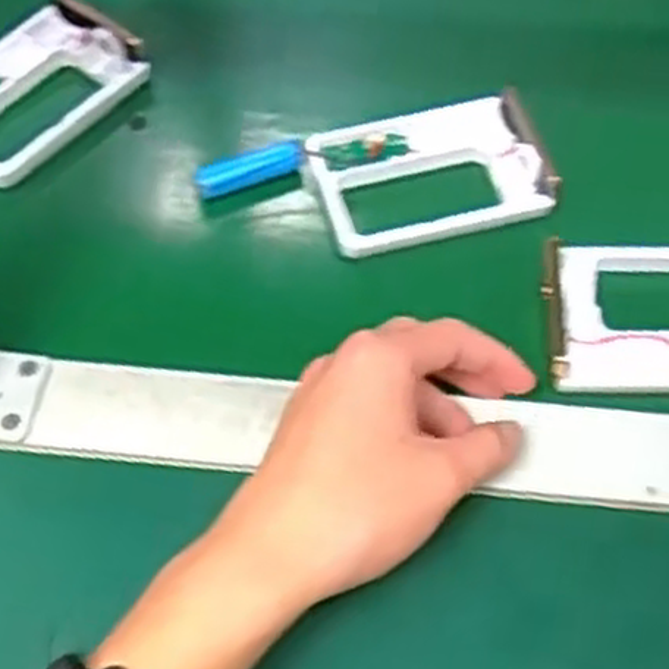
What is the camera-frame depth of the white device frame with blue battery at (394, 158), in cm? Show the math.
Edges: (201, 198), (530, 122)
True size across the view ≈ 15.1 cm
Size in pixels = √((530 - 201)² + (198 - 122)²) = 338 px
Focal length ≈ 1100 px
Depth = focal length × true size / size in pixels = 1100 × 15.1 / 338 = 49.1 cm
